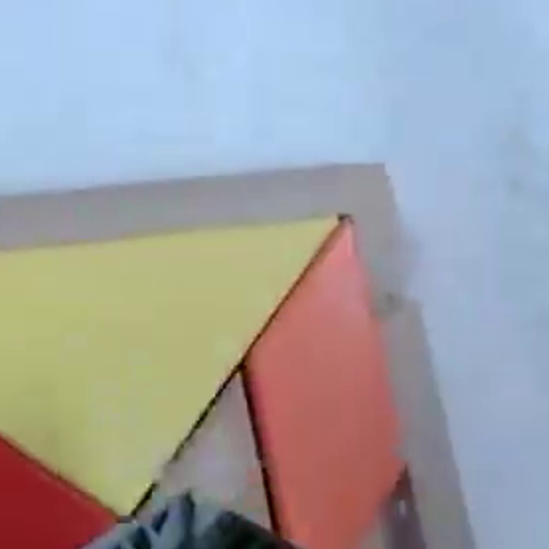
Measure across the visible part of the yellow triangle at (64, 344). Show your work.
Physical size: about 4.0 cm
Opposite edges: (54, 246), (80, 488)
Size in the image = sqrt((80 - 54)^2 + (488 - 246)^2) = 243 px
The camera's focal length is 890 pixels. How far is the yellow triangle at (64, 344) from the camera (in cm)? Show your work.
Depth = focal length * physical size / size in the image = 890 * 4.0 / 243 = 14.7 cm
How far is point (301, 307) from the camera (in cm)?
15.4
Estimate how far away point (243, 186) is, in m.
0.157
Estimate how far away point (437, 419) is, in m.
0.162
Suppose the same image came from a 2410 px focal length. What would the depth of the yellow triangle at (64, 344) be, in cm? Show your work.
Depth = focal length * physical size / size in the image = 2410 * 4.0 / 243 = 39.7 cm
